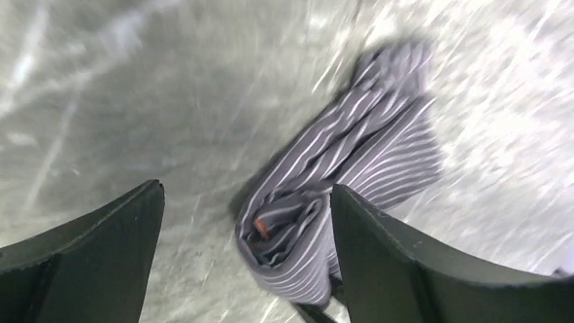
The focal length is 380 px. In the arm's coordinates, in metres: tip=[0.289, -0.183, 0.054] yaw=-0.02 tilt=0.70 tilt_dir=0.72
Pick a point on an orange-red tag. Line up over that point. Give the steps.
Orange-red tag: pixel (259, 228)
Spot straight below the gripper: (201, 148)
Offset right in the image ~ 0.027 m
Offset up in the image ~ -0.050 m
Image right, in the arm's axes = (cos(yaw), sin(yaw)) = (cos(-0.02), sin(-0.02)) = (1.000, -0.020)
Image up, in the arm's axes = (-sin(yaw), cos(yaw)) = (0.020, 1.000)
Move = offset right * image right + offset up * image up = 0.027 * (1.000, -0.020) + (-0.050) * (0.020, 1.000) = (0.026, -0.051) m
Goal = tip + move = (0.289, -0.183) + (0.026, -0.051) = (0.315, -0.234) m
Distance to move = sqrt(0.026**2 + (-0.051)**2) = 0.057 m
Lined up before moving (within 0.02 m)? 0.057 >= 0.02, so no
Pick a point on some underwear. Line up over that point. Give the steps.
Underwear: pixel (351, 172)
Spot straight below the gripper: (201, 148)
Offset right in the image ~ 0.087 m
Offset up in the image ~ -0.030 m
Image right, in the arm's axes = (cos(yaw), sin(yaw)) = (cos(-0.02), sin(-0.02)) = (1.000, -0.020)
Image up, in the arm's axes = (-sin(yaw), cos(yaw)) = (0.020, 1.000)
Move = offset right * image right + offset up * image up = 0.087 * (1.000, -0.020) + (-0.030) * (0.020, 1.000) = (0.086, -0.032) m
Goal = tip + move = (0.289, -0.183) + (0.086, -0.032) = (0.375, -0.215) m
Distance to move = sqrt(0.086**2 + (-0.032)**2) = 0.092 m
Lined up before moving (within 0.02 m)? 0.092 >= 0.02, so no
